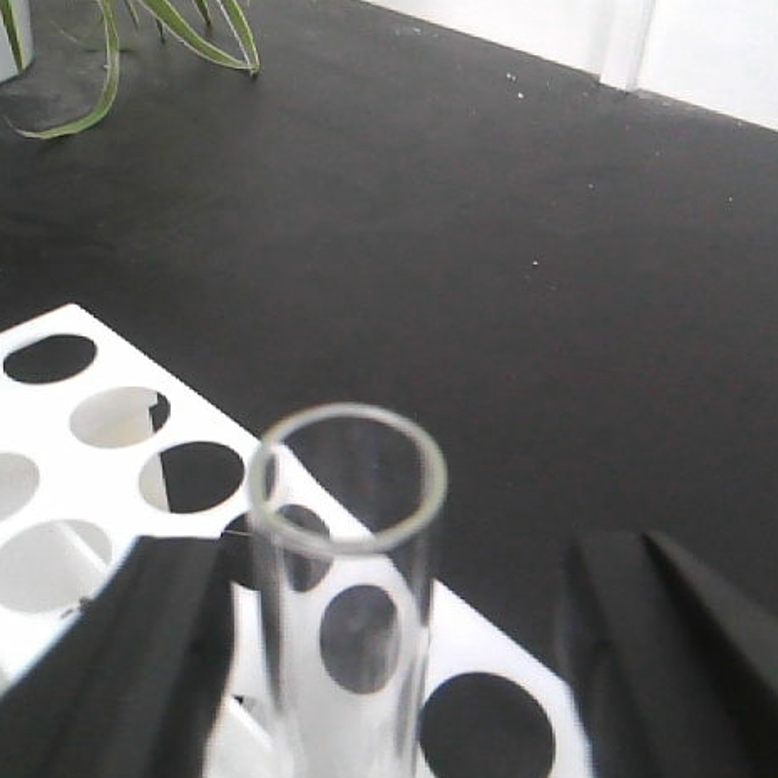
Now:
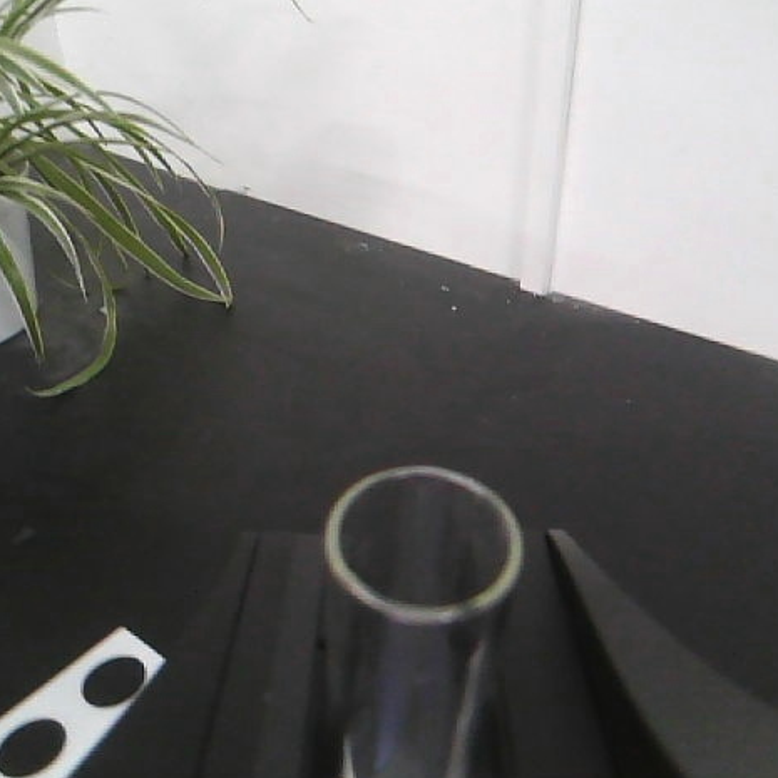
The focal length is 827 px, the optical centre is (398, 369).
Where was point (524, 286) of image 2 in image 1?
[605, 81]
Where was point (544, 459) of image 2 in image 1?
[621, 249]
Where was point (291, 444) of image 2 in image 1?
[315, 211]
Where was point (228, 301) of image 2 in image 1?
[253, 69]
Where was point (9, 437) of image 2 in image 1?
out of view
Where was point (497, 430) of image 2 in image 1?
[565, 217]
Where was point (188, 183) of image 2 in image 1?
out of view
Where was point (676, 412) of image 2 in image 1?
out of view
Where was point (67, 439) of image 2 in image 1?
[51, 184]
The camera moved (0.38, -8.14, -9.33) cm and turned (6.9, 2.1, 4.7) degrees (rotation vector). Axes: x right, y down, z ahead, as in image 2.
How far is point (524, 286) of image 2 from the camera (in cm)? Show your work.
Match in image 1: (605, 81)
Lens distortion: small
With the camera's turn undone = (605, 81) rotated by (-6.9, -2.1, -4.7) degrees = (547, 176)
Shift in y = 176 - 286 = -110 px
Pixels from centre = 176 - 369 = -193 px
Depth = (focal length * move down - pixels from centre * move ahead) / shift = (827 * (-8.14) - (-193) * (-9.33)) / (-110) = (-6731.78 - 1800.69) / (-110) = -8532.47 / (-110) = 77.6 cm
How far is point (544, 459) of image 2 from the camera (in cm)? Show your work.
Match in image 1: (621, 249)
Lens distortion: small
With the camera's turn undone = (621, 249) rotated by (-6.9, -2.1, -4.7) degrees = (580, 334)
Shift in y = 334 - 459 = -125 px
Pixels from centre = 334 - 369 = -35 px
Depth = (focal length * move down - pixels from centre * move ahead) / shift = (827 * (-8.14) - (-35) * (-9.33)) / (-125) = (-6731.78 - 326.55) / (-125) = -7058.33 / (-125) = 56.5 cm
